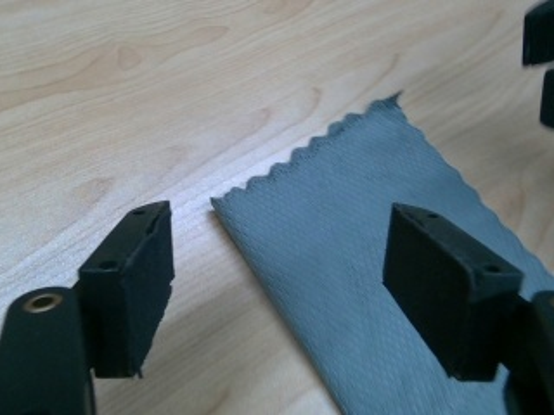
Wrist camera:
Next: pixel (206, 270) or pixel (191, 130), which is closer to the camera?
Pixel (206, 270)
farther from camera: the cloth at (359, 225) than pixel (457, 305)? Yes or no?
Yes
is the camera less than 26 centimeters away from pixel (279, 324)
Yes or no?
Yes
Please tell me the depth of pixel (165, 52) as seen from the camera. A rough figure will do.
Around 19 centimeters
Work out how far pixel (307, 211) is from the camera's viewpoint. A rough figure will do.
Around 17 centimeters
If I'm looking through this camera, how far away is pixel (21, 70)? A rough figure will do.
Around 16 centimeters
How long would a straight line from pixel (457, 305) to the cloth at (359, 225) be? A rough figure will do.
Around 10 centimeters
